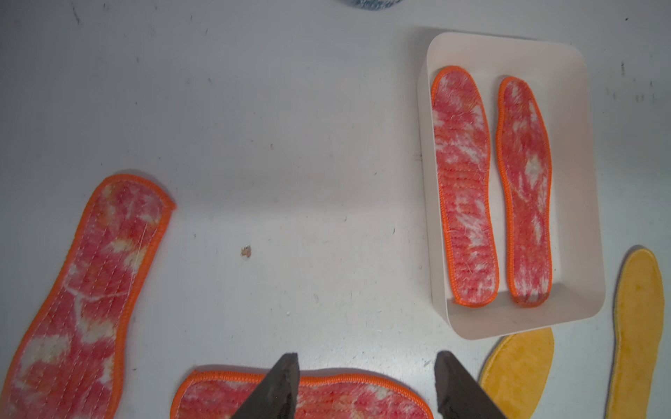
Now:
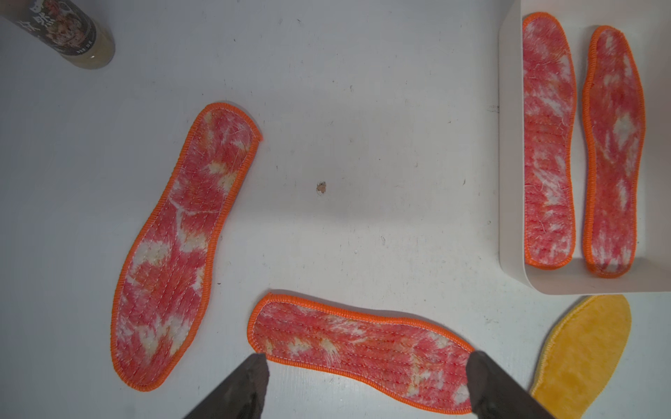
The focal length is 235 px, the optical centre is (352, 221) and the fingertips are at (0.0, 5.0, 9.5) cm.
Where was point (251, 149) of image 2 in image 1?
[162, 220]
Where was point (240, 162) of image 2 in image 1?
[149, 236]
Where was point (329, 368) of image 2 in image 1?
out of view
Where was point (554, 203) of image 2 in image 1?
[477, 244]
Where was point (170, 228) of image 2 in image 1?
[68, 319]
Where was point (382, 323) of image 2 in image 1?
[319, 384]
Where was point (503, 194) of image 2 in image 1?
[430, 240]
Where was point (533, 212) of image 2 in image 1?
[459, 255]
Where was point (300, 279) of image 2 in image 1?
[229, 350]
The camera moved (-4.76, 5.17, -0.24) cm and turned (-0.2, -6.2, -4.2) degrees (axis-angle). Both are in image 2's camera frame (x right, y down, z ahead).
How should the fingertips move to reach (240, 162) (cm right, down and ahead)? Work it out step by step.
Same point in image 1: (149, 236)
Lens distortion: small, but non-square pixels can throw off triangulation
Depth by eye ≈ 22.8 cm
Right of the camera ≈ -10.9 cm
Down from the camera ≈ -5.4 cm
Offset = (right, down, depth) − fingertips = (-10.9, -5.4, 22.8) − (0.0, 5.0, 9.5) = (-10.9, -10.4, 13.3) cm
Is that point where the fingertips would close? no
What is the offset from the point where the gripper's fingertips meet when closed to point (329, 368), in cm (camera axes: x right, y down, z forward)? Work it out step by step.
Same point in image 1: out of view, so can't triangulate
Depth by eye ≈ 23.5 cm
Right of the camera ≈ -2.4 cm
Down from the camera ≈ 13.8 cm
Offset = (right, down, depth) − fingertips = (-2.4, 13.8, 23.5) − (0.0, 5.0, 9.5) = (-2.4, 8.8, 14.0) cm
Is that point where the fingertips would close? no
